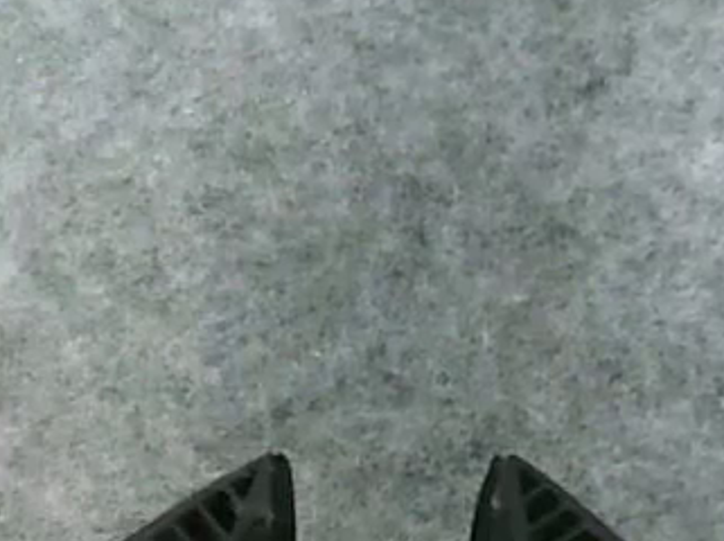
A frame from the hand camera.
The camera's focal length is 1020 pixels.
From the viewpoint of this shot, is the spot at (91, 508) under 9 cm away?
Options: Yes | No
No
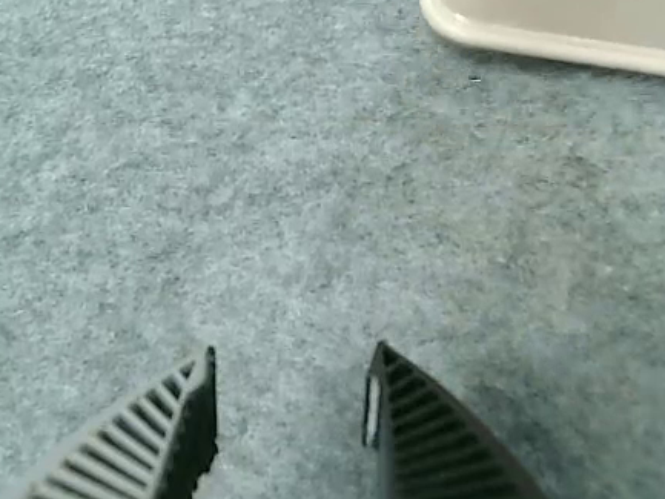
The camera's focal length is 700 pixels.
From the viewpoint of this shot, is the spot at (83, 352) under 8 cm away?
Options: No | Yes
No
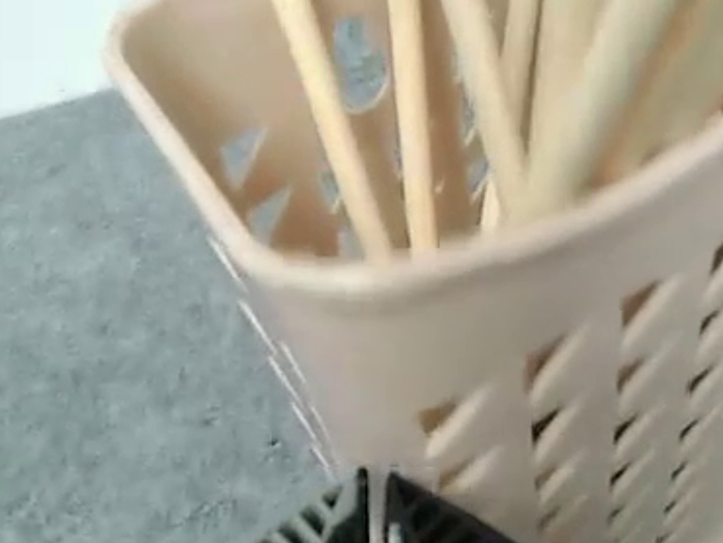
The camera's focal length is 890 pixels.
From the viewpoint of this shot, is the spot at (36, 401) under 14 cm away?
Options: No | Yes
No
